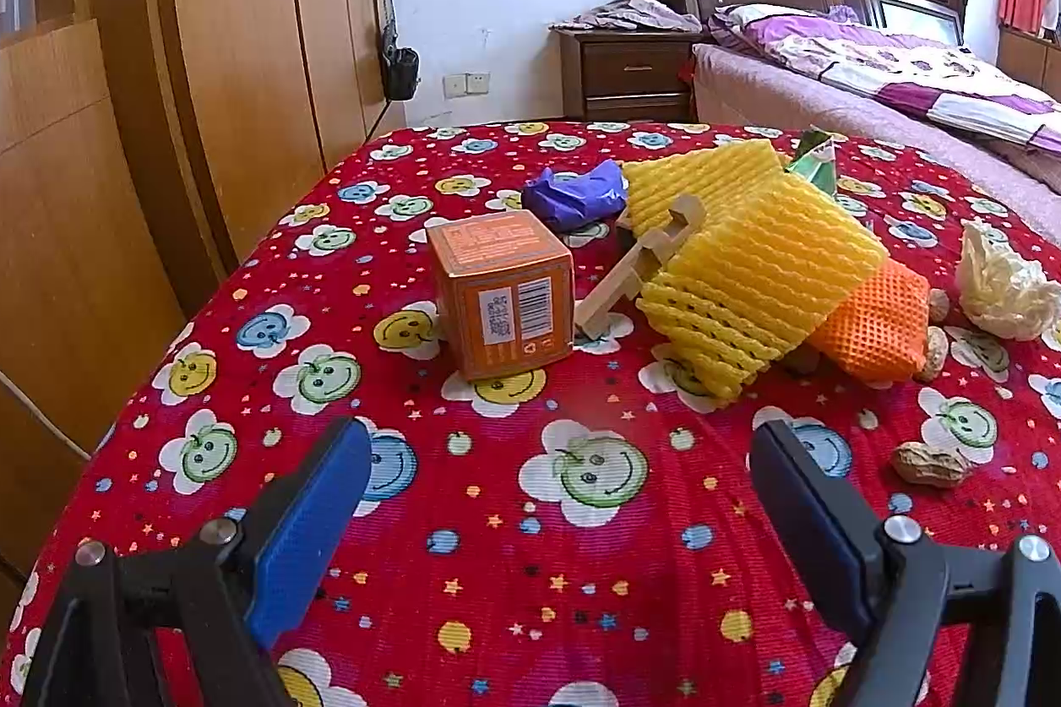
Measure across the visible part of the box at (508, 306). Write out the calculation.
Real size ≈ 6.2 cm
Endpoints: (493, 214), (520, 372)
Size in pixels = √((520 − 493)² + (372 − 214)²) = 160 px
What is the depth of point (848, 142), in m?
0.430
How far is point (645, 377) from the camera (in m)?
0.185
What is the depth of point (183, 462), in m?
0.149
